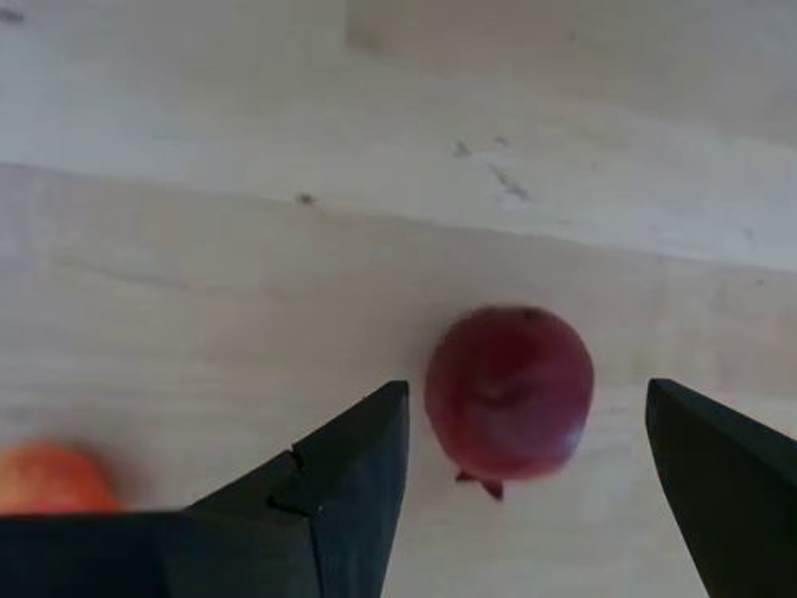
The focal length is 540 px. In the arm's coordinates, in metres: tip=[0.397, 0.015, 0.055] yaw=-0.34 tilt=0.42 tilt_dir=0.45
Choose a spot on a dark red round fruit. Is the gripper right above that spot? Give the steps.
Dark red round fruit: pixel (510, 391)
Spot straight below the gripper: (486, 376)
Error right in the picture ≈ 0.005 m
Error up in the picture ≈ -0.003 m
Picture right, in the arm's axes = (cos(yaw), sin(yaw)) = (cos(-0.34), sin(-0.34)) = (0.943, -0.333)
Picture up, in the arm's axes = (-sin(yaw), cos(yaw)) = (0.333, 0.943)
Move = error right × picture right + error up × picture up = 0.005 × (0.943, -0.333) + (-0.003) × (0.333, 0.943) = (0.004, -0.004) m
New position = tip + move = (0.397, 0.015) + (0.004, -0.004) = (0.401, 0.011) m
Distance to move = √(0.004² + (-0.004)²) = 0.006 m
Lined up (within 0.02 m)? 0.006 < 0.02, so yes
